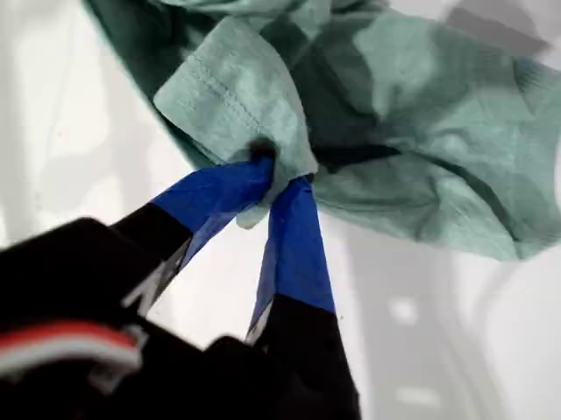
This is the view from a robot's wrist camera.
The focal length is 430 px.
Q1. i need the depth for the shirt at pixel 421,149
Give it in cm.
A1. 22.7 centimetres or so.

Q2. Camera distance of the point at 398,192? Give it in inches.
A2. Its depth is about 9.1 inches.

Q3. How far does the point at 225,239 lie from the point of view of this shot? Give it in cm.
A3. Around 32.7 centimetres.

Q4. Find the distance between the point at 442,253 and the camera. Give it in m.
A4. Roughly 0.252 metres.

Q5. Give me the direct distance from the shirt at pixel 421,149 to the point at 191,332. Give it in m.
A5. Straight line: 0.240 metres.

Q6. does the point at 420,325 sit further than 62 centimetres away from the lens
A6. no

